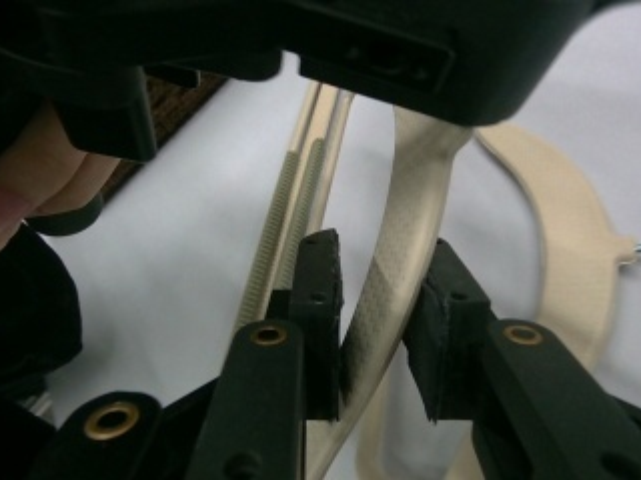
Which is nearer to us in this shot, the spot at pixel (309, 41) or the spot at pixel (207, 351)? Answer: spot at pixel (309, 41)
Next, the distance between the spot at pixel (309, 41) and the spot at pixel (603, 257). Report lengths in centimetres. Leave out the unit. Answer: 10.9
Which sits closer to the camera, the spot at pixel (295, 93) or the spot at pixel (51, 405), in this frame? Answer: spot at pixel (51, 405)
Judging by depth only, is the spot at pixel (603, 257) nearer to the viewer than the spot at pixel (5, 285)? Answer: Yes
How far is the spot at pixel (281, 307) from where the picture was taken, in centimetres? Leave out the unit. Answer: 9.0
